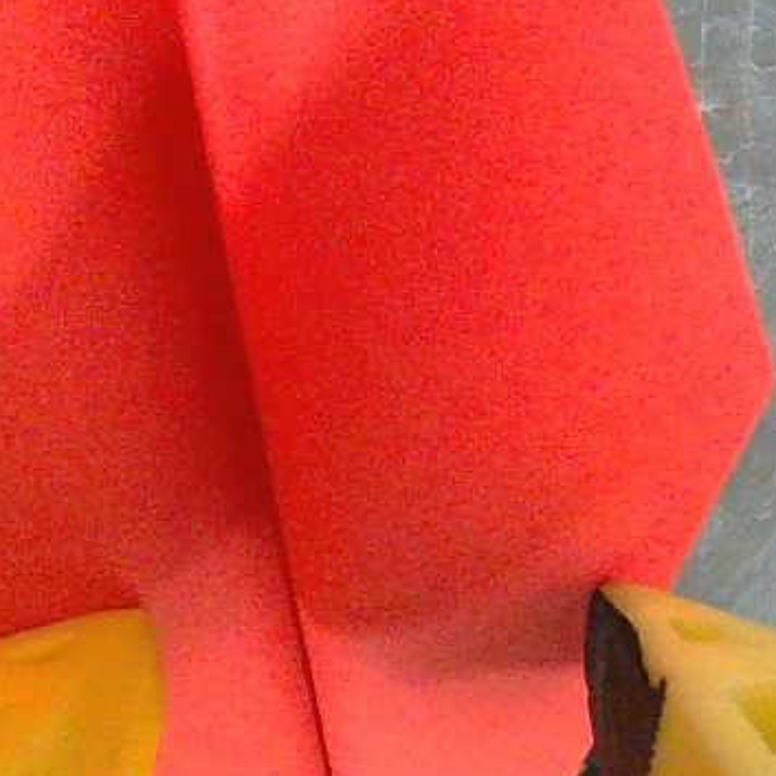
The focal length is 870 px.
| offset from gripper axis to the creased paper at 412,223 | Right by 0.4 centimeters, then up by 4.4 centimeters |
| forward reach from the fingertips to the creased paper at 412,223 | 0.7 centimeters |
